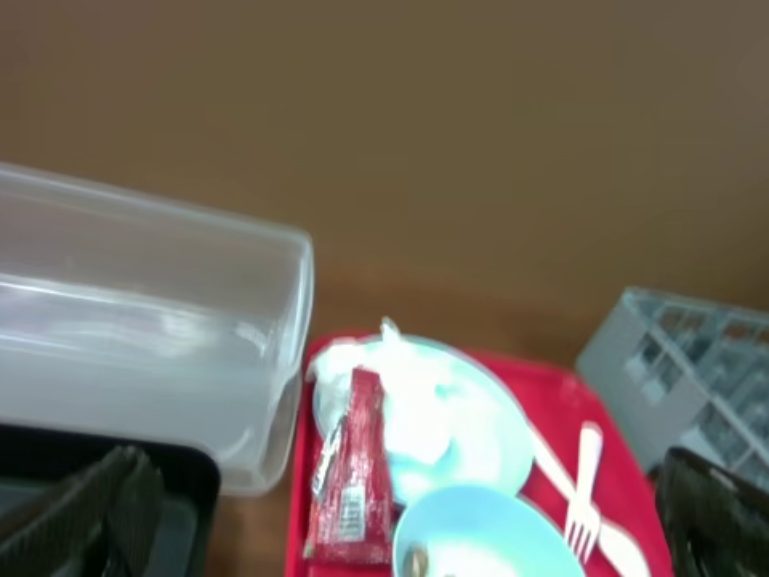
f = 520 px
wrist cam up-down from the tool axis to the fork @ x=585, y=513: 247 millimetres down
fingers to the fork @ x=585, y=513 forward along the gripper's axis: 203 millimetres
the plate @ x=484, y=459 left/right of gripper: right
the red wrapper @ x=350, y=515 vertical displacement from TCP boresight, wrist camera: 197 millimetres down
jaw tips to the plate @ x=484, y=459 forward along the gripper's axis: 251 millimetres
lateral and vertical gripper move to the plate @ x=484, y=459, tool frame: 61 millimetres right, 240 millimetres down
